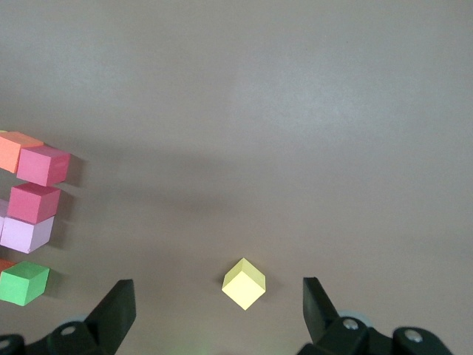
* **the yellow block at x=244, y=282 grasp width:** 3.2 inches
